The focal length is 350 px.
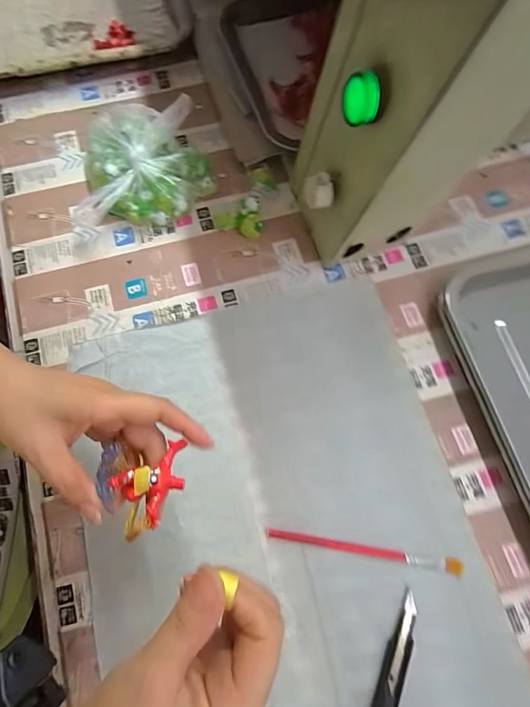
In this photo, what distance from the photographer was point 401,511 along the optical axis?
0.996 feet

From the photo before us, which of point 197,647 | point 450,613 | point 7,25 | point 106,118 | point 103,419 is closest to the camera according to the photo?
point 197,647

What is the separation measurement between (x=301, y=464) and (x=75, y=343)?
9.11 inches

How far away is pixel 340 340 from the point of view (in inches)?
13.36

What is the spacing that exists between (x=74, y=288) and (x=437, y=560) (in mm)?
392

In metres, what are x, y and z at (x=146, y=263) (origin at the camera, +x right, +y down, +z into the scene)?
(-0.121, -0.089, 0.329)

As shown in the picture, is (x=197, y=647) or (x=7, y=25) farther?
(x=7, y=25)

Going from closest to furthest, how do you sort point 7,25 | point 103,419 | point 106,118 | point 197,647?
point 197,647, point 103,419, point 106,118, point 7,25

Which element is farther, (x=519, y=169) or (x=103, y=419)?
(x=519, y=169)

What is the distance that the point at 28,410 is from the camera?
0.574ft

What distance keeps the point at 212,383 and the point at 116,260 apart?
0.158 m

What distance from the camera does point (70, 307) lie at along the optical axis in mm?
309

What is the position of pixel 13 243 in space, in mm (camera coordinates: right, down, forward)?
(-258, -113, 315)

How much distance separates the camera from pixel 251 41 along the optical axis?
1.359 ft

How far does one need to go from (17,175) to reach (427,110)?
0.377 m

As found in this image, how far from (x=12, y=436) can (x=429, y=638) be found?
330 mm

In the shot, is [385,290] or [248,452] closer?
[248,452]

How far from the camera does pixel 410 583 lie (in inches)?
11.47

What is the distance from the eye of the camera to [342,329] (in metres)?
0.341

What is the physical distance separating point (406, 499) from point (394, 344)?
134mm

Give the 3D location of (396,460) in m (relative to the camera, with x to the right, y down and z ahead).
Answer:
(0.105, 0.090, 0.315)

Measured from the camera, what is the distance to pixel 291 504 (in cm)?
29.5

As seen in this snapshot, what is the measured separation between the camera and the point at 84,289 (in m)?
0.314
